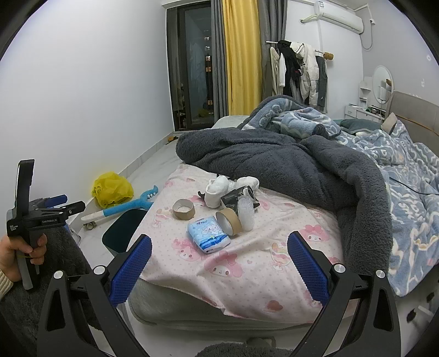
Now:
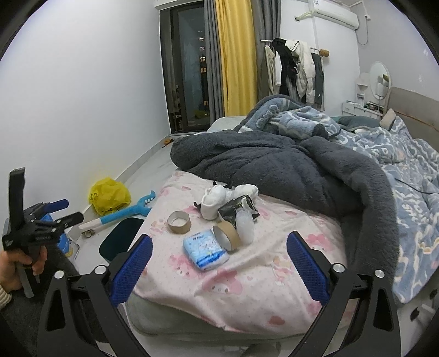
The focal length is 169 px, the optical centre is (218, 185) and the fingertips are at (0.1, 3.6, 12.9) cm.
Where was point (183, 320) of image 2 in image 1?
[183, 306]
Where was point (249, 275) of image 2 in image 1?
[248, 259]
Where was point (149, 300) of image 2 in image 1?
[152, 282]
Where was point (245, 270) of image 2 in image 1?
[245, 254]
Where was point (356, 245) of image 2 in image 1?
[351, 235]
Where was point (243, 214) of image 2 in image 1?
[244, 201]
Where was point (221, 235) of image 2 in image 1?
[223, 221]
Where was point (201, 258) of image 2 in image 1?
[204, 240]
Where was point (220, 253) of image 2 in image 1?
[222, 237]
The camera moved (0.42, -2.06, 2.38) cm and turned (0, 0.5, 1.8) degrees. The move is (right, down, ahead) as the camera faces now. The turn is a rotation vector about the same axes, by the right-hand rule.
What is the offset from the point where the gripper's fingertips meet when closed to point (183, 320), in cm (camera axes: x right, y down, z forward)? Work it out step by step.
Same point in image 1: (183, 306)
Lens distortion: too large to triangulate
Depth by eye ≈ 23.6 cm
Right of the camera ≈ -6.6 cm
Down from the camera ≈ 25.3 cm
From the fingertips = (right, down, depth) - fingertips = (-6.6, 25.3, 23.6) - (0.1, 3.6, 12.9) = (-6.7, 21.7, 10.7) cm
Between the fingers? no
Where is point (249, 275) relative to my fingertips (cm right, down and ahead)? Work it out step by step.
Same point in image 1: (248, 259)
Lens distortion: too large to triangulate
Depth by eye ≈ 24.0 cm
Right of the camera ≈ 4.9 cm
Down from the camera ≈ 14.4 cm
From the fingertips = (right, down, depth) - fingertips = (4.9, 14.4, 24.0) - (0.1, 3.6, 12.9) = (4.8, 10.8, 11.1) cm
Between the fingers? no
